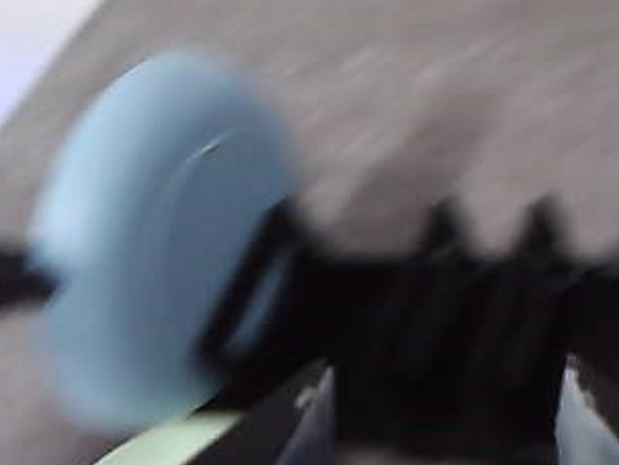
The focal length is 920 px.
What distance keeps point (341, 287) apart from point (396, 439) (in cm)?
12.2

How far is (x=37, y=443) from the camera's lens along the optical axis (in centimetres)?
61.9

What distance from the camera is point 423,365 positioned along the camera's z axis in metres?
0.465

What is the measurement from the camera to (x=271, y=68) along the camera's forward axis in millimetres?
773

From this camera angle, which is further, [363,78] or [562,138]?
[363,78]

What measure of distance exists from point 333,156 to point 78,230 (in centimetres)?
27.7

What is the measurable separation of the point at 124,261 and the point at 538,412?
19.5cm

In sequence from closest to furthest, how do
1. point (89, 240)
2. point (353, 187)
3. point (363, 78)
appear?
1. point (89, 240)
2. point (353, 187)
3. point (363, 78)

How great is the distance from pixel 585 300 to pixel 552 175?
4.30 inches

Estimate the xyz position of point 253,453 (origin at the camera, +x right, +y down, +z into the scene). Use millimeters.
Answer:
(-6, 24, 102)

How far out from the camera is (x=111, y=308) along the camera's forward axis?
42.0cm

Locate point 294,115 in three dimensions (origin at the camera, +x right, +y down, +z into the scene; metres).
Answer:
(-0.012, -0.089, 0.711)

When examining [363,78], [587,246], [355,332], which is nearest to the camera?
[587,246]

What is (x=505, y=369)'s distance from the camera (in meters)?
0.435

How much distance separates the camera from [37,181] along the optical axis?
0.848 meters

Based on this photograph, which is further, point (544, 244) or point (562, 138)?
point (562, 138)

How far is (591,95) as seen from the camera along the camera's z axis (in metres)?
0.553

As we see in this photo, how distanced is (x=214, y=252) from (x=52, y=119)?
494mm

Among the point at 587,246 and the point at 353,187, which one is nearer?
the point at 587,246

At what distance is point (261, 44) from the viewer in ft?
2.663

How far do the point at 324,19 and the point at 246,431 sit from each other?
2.315 feet

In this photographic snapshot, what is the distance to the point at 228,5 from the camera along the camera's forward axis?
893 mm

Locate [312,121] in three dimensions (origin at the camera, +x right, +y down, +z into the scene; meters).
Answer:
(0.002, -0.083, 0.693)
